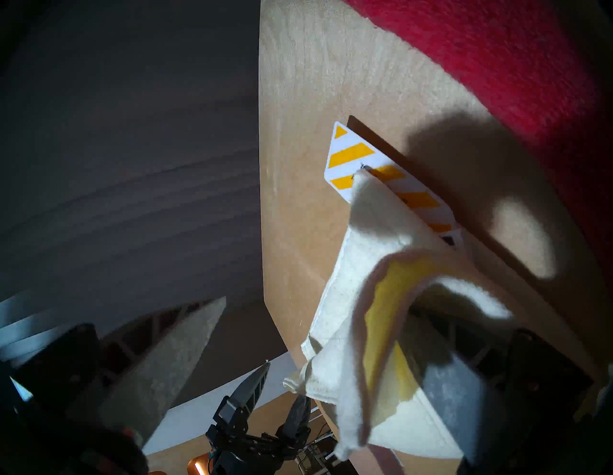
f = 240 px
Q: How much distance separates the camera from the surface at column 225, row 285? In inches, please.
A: 61.2 inches
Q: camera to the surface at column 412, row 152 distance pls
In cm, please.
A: 9.7 centimeters
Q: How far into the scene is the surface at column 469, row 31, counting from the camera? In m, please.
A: 0.041 meters
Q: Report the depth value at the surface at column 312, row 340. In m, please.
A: 0.310 meters
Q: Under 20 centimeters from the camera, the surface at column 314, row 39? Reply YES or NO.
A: YES
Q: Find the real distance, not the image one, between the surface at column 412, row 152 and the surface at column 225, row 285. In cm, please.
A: 161.0 centimeters
